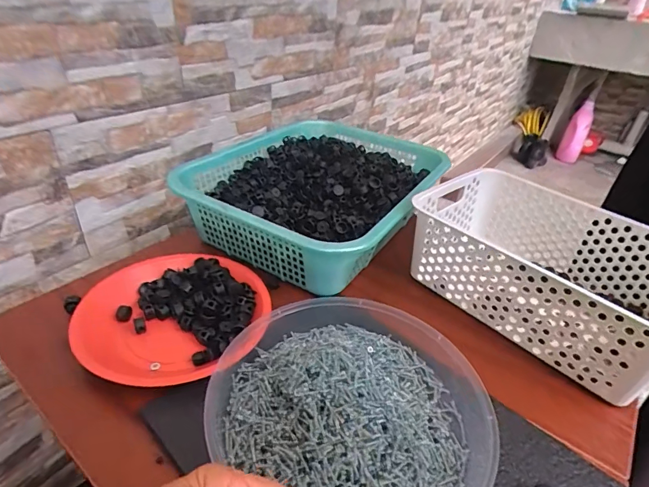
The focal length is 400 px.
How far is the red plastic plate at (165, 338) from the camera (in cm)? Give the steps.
Endpoints: (68, 340), (271, 299)
Physical size ~ 22.3 cm
Size in the image = sqrt((271 - 68)**2 + (340 - 299)**2) = 207 px
Depth = focal length * physical size / size in the image = 400 * 22.3 / 207 = 43.1 cm
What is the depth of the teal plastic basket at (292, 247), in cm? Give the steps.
Endpoints: (168, 173), (444, 173)
Physical size ~ 43.0 cm
Size in the image = 444 - 168 = 276 px
Depth = focal length * physical size / size in the image = 400 * 43.0 / 276 = 62.3 cm
